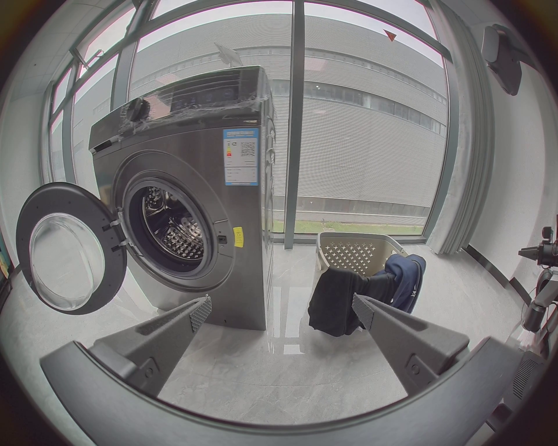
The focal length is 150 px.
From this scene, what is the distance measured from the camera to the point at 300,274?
888 millimetres

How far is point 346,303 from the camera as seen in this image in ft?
1.362

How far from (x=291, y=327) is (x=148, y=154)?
780mm

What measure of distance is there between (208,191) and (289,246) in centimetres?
88.1

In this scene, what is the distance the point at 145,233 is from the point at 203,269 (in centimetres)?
27.1

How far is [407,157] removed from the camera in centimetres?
93.4

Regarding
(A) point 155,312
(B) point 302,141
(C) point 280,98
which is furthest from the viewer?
(B) point 302,141

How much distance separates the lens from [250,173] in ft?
0.916

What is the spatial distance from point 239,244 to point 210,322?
18.46 inches

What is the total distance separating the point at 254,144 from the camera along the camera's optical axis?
256 millimetres

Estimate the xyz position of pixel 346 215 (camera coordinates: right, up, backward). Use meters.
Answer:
(0.559, 0.062, -1.170)

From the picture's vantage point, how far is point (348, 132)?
0.891m

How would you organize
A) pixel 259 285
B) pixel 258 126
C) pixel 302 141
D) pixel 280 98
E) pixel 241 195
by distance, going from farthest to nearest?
pixel 302 141, pixel 280 98, pixel 259 285, pixel 241 195, pixel 258 126

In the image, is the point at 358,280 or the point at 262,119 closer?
the point at 262,119

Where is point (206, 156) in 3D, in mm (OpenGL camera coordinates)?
(-141, 130, -266)

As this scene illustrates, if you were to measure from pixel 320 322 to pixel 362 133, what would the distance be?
116.8 centimetres

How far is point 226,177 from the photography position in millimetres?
284

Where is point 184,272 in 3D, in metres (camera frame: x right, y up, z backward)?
(-0.299, -0.159, -0.422)

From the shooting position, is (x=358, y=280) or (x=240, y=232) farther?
(x=358, y=280)

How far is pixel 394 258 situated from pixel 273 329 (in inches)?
21.95

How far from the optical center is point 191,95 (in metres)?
0.209

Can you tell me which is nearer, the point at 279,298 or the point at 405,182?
the point at 279,298

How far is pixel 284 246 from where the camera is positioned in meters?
1.123
